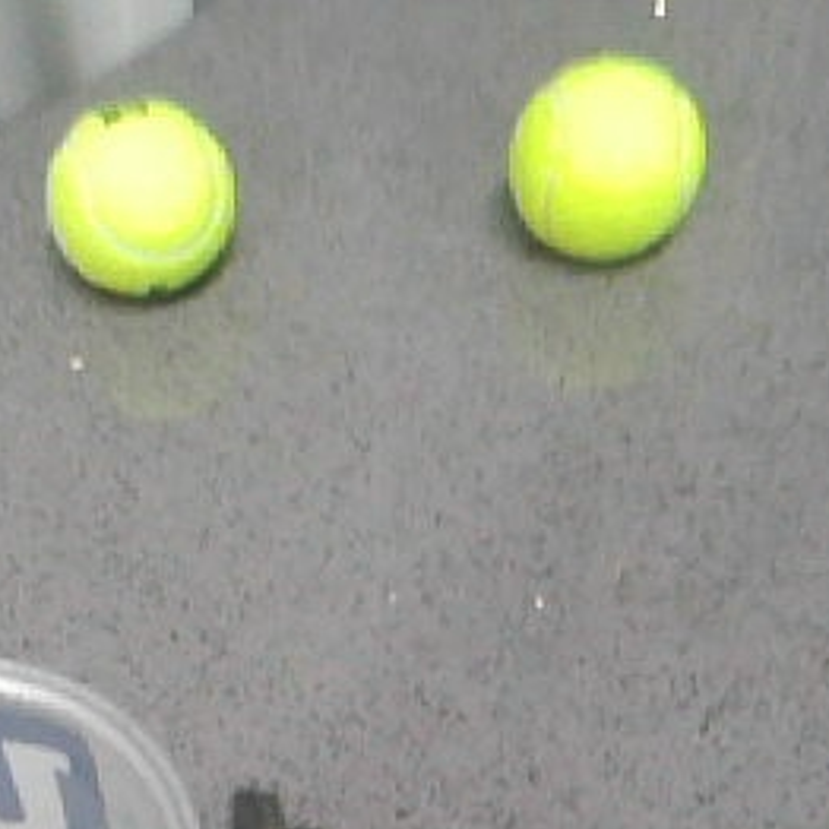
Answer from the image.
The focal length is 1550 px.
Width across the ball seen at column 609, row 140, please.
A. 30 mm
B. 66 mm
B
